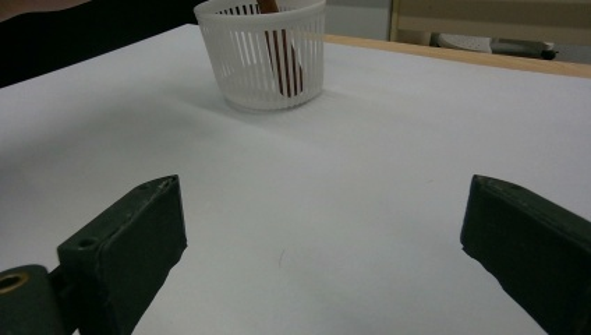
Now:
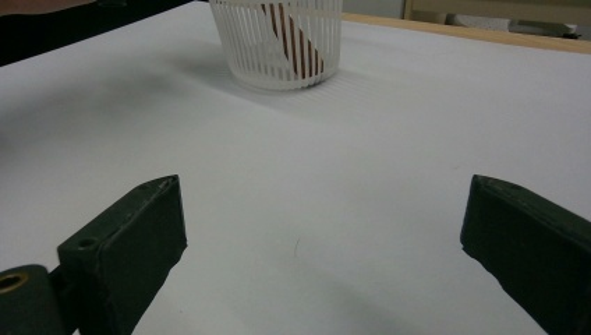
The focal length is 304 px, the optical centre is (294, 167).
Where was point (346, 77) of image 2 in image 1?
[330, 97]
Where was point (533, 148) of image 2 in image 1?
[501, 161]
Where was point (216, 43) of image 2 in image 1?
[207, 66]
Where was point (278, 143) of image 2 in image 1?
[265, 160]
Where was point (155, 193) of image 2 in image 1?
on the gripper
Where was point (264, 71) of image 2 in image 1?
[252, 92]
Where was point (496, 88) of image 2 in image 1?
[470, 106]
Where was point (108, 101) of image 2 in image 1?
[102, 121]
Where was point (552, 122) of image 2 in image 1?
[519, 136]
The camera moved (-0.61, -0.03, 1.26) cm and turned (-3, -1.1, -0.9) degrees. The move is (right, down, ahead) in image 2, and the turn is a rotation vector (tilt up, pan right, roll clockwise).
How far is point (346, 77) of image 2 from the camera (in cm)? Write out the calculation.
In image 1: (330, 97)
Lens distortion: small
With the camera's turn undone = (330, 97) rotated by (3, 1.1, 0.9) degrees = (338, 80)
Shift in x = 338 - 346 = -8 px, too small to triangulate
Estimated depth ≈ 31.3 cm
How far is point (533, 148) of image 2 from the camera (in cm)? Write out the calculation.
In image 1: (501, 161)
Lens distortion: small
With the camera's turn undone = (501, 161) rotated by (3, 1.1, 0.9) degrees = (510, 148)
Shift in x = 510 - 533 = -23 px
Pixels from centre = 510 - 294 = 216 px
Depth = (focal length * move right - pixels from centre * move ahead) / shift = (304 * (-0.61) - 216 * 1.26) / (-23) = (-185.44 - 272.16) / (-23) = -457.6 / (-23) = 19.9 cm
